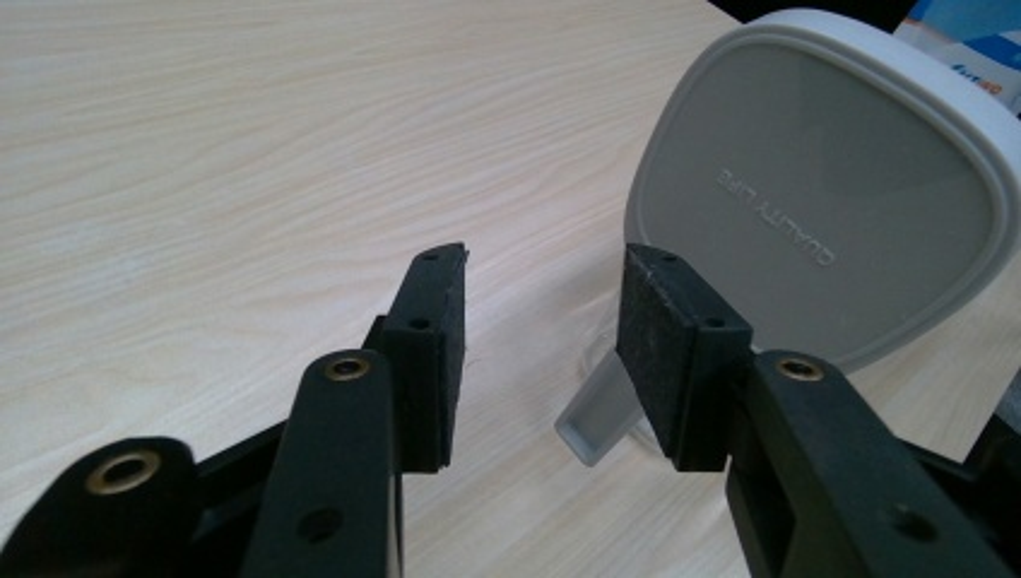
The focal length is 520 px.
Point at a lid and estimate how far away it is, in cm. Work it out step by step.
Position in the image: (822, 203)
Edge pixels: (686, 72), (969, 297)
Size in pixels = √((969 − 686)² + (297 − 72)²) = 362 px
Actual size ≈ 7.2 cm
Depth = focal length × actual size / size in pixels = 520 × 7.2 / 362 = 10.3 cm
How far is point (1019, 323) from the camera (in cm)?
34.8
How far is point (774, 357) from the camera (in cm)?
7.5
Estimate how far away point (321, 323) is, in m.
0.24
